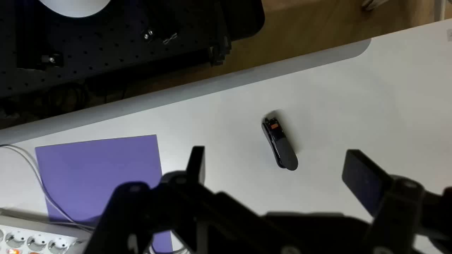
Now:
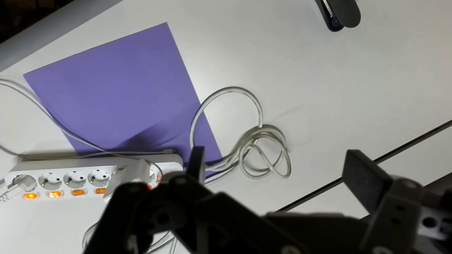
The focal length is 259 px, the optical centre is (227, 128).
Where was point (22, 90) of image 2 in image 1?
[29, 159]
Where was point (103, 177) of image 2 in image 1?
[62, 246]
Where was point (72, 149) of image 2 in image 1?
[47, 214]
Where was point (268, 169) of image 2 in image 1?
out of view
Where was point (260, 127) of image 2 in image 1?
hidden
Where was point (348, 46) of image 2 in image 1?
[292, 180]
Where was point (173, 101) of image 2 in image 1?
hidden
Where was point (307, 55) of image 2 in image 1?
[259, 180]
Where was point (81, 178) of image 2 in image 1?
[42, 242]
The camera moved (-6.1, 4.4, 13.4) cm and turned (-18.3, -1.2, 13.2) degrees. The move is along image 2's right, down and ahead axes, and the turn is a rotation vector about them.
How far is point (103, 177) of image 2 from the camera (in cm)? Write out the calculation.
In image 1: (62, 246)
Lens distortion: small
Without the rotation = (62, 246) rotated by (18.3, 1.2, -13.2) degrees = (105, 185)
Disparity in y = 185 - 177 = 8 px, too small to triangulate
Depth ≈ 51.4 cm
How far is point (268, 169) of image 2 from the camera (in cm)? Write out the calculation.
In image 1: out of view, so can't triangulate
Depth ≈ 60.0 cm
